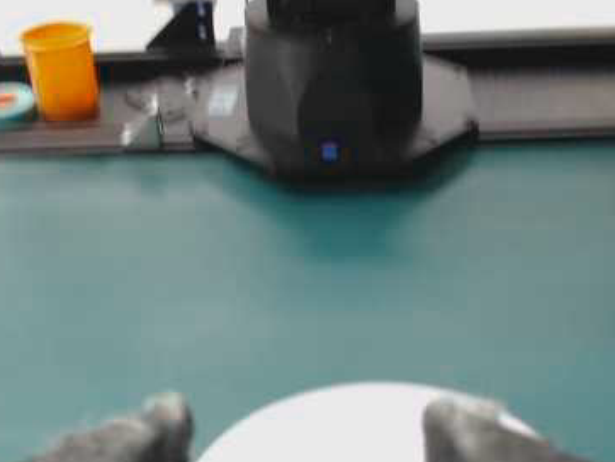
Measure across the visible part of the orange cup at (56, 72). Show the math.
Real span ~ 4.9 cm
Endpoints: (30, 77), (94, 66)
Span in pixels = sqrt((94 - 30)**2 + (77 - 66)**2) = 65 px
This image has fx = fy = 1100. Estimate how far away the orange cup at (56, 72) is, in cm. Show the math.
Distance = focal length * real span / span in pixels = 1100 * 4.9 / 65 = 82.9 cm
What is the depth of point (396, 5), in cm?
73.9
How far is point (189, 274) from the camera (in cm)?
66.6
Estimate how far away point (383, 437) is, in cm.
46.9
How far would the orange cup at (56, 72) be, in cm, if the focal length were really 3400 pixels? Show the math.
Distance = focal length * real span / span in pixels = 3400 * 4.9 / 65 = 256.3 cm
